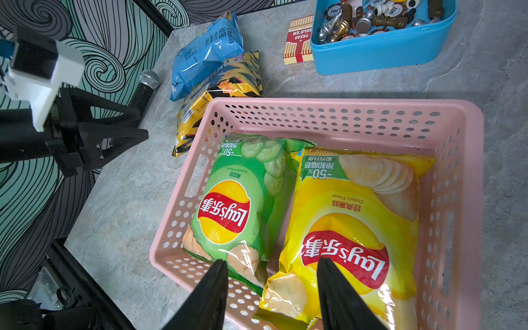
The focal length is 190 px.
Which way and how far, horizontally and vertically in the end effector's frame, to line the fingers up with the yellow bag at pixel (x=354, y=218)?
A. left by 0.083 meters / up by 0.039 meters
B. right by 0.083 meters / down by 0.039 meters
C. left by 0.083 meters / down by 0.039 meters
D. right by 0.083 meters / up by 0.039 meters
B. right by 0.083 meters / down by 0.039 meters
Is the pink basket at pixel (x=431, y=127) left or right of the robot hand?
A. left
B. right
B. right
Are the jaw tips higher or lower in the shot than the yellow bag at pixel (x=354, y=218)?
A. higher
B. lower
B. lower
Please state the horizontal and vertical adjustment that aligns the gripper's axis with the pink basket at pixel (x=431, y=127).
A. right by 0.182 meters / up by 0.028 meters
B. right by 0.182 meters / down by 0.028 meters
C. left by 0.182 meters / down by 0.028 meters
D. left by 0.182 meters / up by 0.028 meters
A. right by 0.182 meters / up by 0.028 meters
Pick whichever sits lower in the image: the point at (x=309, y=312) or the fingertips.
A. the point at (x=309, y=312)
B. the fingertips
A. the point at (x=309, y=312)
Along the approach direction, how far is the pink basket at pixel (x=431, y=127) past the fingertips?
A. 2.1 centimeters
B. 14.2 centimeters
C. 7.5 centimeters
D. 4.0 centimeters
B. 14.2 centimeters
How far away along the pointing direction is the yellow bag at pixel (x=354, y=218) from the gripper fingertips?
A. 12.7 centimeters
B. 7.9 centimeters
B. 7.9 centimeters
